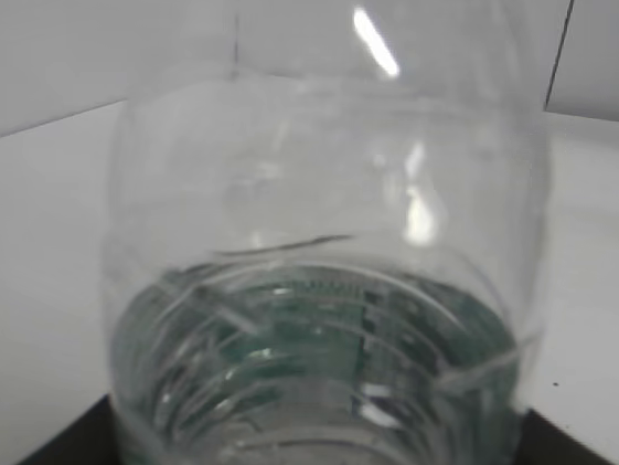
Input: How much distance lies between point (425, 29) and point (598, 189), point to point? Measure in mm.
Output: 295
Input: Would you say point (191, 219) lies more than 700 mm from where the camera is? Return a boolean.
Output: False
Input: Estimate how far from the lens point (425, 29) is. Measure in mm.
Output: 613
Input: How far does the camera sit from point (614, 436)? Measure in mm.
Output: 197
